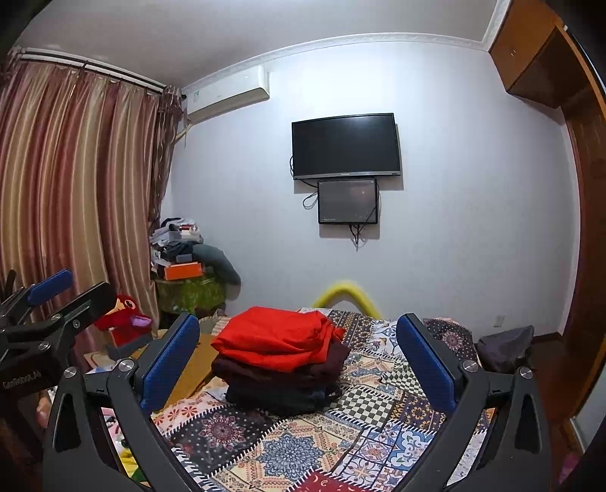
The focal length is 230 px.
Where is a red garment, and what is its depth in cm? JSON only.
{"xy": [276, 341], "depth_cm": 44.5}
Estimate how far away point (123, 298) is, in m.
0.975
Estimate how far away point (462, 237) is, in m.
1.259
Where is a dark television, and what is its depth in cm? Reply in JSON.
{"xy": [346, 145], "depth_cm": 138.1}
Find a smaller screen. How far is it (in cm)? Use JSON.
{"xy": [348, 203], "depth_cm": 143.4}
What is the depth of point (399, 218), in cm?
140.1
